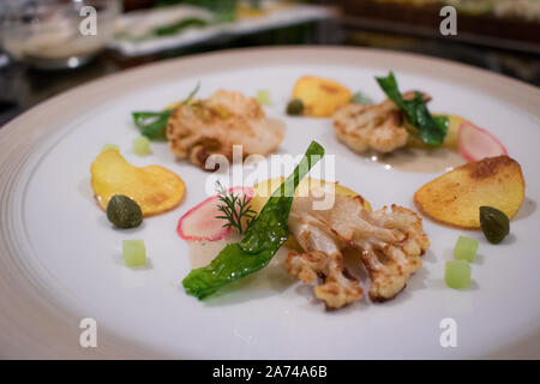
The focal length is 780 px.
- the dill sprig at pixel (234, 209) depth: 11.1 in
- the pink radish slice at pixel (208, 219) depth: 11.4 in
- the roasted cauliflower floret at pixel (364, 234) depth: 10.5 in
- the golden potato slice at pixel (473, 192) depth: 11.6 in
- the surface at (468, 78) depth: 15.6 in
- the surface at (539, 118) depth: 13.7 in
